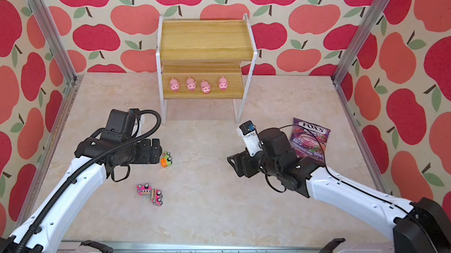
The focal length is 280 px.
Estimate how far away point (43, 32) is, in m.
1.05
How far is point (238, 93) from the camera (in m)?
0.96
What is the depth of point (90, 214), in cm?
86.1
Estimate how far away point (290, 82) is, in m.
1.22
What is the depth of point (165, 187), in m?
0.92
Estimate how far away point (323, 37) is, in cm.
112.3
